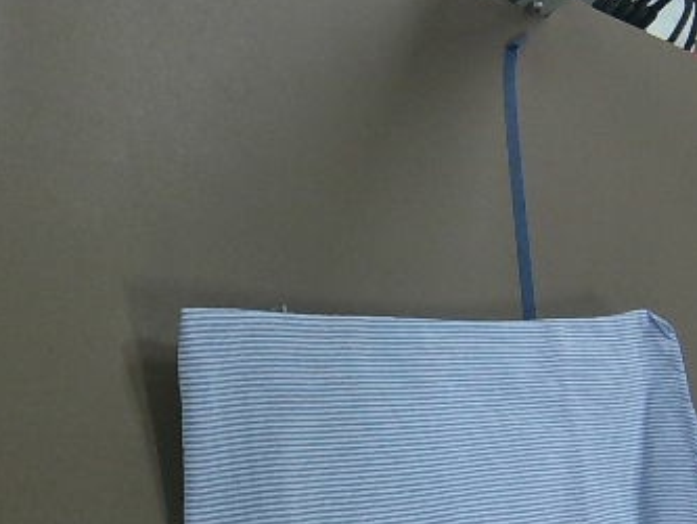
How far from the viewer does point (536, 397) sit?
0.519 meters

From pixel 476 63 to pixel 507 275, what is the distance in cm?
12.8

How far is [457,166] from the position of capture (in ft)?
1.777

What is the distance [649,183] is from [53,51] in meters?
0.396

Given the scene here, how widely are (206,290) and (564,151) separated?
0.275 meters

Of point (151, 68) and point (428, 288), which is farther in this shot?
point (428, 288)

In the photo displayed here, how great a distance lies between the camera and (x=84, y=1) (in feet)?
1.403

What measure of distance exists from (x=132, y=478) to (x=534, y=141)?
12.92 inches

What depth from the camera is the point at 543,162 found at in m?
0.588

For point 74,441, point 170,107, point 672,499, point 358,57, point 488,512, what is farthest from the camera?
point 672,499

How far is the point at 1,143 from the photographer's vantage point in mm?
380

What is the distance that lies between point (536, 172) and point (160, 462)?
301mm

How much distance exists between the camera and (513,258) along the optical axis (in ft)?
1.793

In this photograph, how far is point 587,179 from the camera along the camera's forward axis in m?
0.608

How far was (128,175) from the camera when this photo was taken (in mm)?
413

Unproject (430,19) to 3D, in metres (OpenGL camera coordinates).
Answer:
(0.045, 0.136, -0.566)

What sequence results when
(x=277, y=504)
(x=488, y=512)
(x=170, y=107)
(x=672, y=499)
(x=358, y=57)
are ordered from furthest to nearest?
(x=672, y=499), (x=358, y=57), (x=488, y=512), (x=170, y=107), (x=277, y=504)

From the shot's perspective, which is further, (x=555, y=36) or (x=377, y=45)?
(x=555, y=36)

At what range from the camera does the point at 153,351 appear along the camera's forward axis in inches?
15.50

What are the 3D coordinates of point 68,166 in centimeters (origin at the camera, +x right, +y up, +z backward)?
(-11.6, 4.0, -39.6)

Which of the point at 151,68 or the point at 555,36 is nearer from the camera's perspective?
the point at 151,68

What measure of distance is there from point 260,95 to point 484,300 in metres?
0.160

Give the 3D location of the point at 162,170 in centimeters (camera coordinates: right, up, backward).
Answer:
(-8.2, 4.0, -42.4)
